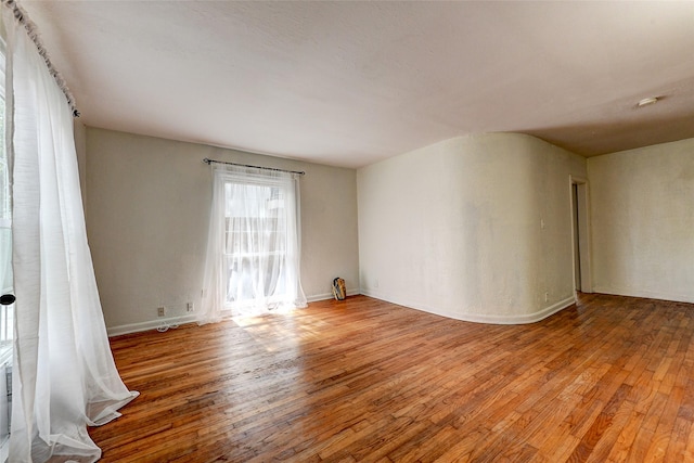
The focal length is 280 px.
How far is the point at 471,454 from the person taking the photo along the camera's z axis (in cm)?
149

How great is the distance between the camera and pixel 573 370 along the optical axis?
2.36 metres

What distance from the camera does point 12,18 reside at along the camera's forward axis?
1.39 meters

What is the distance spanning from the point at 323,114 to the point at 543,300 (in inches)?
150

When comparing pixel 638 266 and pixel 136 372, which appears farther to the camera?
pixel 638 266

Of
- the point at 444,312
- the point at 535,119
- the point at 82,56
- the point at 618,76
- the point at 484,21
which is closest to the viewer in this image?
the point at 484,21

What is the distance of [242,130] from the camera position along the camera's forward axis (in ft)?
11.2

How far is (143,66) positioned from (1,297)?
5.76ft

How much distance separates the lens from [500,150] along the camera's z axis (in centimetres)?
367

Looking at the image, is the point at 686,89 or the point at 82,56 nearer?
the point at 82,56

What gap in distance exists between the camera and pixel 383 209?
5023 mm

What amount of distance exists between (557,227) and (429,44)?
369 centimetres

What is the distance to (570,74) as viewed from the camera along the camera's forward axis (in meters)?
2.27

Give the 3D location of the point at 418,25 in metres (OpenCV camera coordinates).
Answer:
(0.44, -1.27, 1.70)

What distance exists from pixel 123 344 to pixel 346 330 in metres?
2.52

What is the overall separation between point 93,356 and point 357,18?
2916 millimetres

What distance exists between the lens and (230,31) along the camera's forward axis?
1.75 meters

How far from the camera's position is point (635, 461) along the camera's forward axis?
1431 mm

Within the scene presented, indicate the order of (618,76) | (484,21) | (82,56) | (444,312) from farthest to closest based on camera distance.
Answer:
(444,312)
(618,76)
(82,56)
(484,21)

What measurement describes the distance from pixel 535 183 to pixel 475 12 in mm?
2945

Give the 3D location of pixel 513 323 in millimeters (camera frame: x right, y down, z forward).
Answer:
(2131, 1180, 3543)

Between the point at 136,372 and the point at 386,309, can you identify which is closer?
the point at 136,372

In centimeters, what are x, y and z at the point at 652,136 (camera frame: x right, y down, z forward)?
(432, -135, 392)
